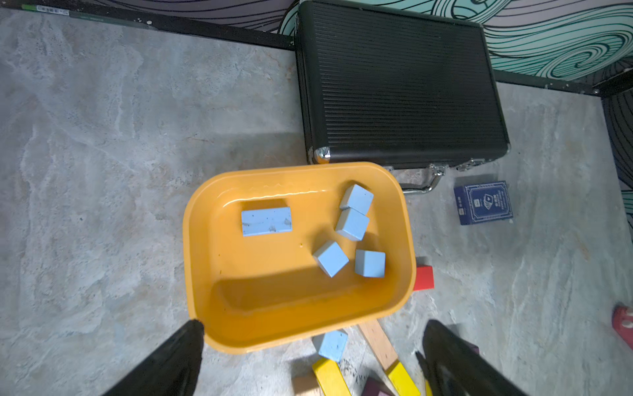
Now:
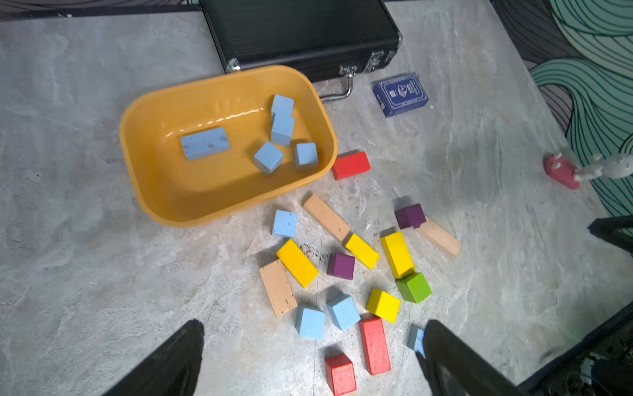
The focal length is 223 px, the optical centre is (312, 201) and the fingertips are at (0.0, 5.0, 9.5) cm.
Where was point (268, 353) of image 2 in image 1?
out of view
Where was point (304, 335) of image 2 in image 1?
out of view
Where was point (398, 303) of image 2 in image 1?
out of view
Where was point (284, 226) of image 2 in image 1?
[332, 348]
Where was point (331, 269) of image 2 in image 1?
out of view
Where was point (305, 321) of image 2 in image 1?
out of view
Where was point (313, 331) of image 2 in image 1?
out of view
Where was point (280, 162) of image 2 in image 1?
[343, 267]
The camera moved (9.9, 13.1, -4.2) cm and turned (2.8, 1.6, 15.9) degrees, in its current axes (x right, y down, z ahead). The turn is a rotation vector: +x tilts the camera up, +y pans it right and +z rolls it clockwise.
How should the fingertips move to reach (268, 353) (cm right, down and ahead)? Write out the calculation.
Same point in image 1: out of view, so can't triangulate
Depth by eye ≈ 28.4 cm
Right of the camera ≈ -5.6 cm
Down from the camera ≈ 18.2 cm
From the fingertips = (right, down, depth) - fingertips = (-5.6, 18.2, 28.4) - (0.0, 5.0, 9.5) = (-5.6, 13.2, 18.9) cm
Would closing now pinch that exact spot? no
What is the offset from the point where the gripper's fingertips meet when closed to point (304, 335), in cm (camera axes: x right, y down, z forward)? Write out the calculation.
Same point in image 1: out of view, so can't triangulate
Depth by eye ≈ 27.0 cm
Right of the camera ≈ -1.0 cm
Down from the camera ≈ 15.2 cm
From the fingertips = (right, down, depth) - fingertips = (-1.0, 15.2, 27.0) - (0.0, 5.0, 9.5) = (-1.0, 10.2, 17.5) cm
Would closing now pinch that exact spot? no
